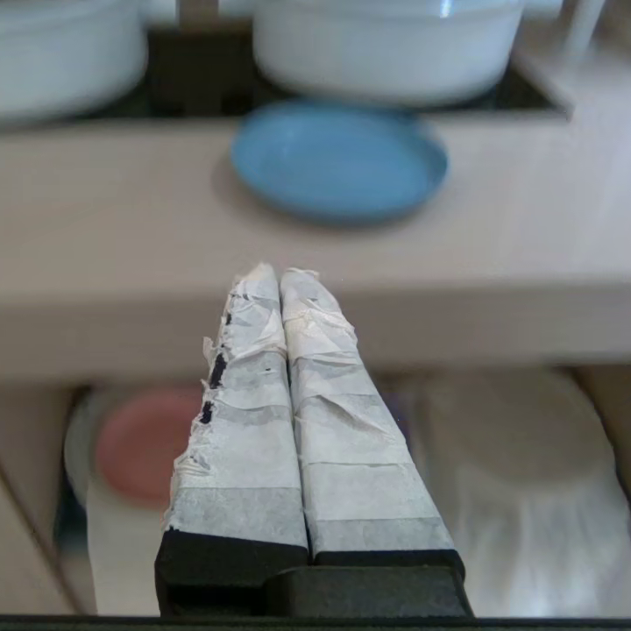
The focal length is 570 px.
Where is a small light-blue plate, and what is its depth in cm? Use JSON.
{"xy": [344, 163], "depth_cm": 54.2}
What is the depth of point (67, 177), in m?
0.522
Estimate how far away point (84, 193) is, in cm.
50.3
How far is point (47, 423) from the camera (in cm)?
71.2
